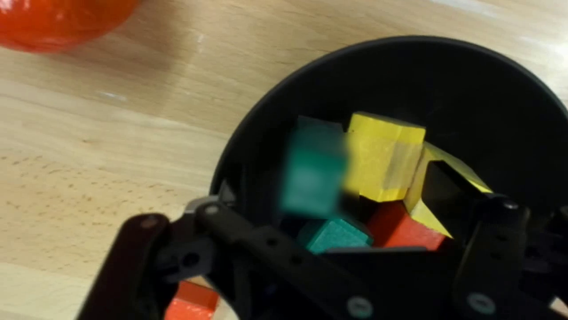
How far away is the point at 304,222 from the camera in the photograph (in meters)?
0.211

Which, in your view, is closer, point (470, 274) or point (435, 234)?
point (470, 274)

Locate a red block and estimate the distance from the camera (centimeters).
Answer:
(406, 229), 18.0 centimeters

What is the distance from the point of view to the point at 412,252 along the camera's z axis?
0.312 ft

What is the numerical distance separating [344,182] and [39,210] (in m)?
0.200

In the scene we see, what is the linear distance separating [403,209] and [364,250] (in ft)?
0.318

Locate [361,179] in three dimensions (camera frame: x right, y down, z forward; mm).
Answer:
(38, 9, 163)

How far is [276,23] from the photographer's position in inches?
7.12

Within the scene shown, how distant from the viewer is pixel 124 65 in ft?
0.619

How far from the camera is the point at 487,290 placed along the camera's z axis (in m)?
0.071

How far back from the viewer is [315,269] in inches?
3.04

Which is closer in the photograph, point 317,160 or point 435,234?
point 317,160

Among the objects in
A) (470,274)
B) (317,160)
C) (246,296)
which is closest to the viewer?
(470,274)

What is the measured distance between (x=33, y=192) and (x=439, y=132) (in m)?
0.257

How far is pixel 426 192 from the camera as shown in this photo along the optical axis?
0.529ft

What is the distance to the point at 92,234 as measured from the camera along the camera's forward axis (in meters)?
0.221

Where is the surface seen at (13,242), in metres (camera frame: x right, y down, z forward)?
(-0.185, 0.055, 0.223)

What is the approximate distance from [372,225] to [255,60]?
0.123 meters
